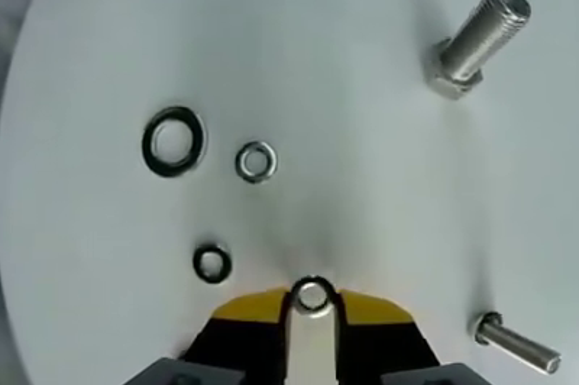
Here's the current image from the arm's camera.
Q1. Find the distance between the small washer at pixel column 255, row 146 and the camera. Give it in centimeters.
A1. Around 13.9 centimeters.

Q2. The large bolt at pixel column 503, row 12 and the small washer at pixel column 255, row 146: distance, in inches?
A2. Around 4.6 inches.

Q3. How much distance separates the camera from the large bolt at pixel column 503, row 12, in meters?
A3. Around 0.083 meters.

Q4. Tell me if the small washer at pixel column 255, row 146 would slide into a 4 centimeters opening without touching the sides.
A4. Yes.

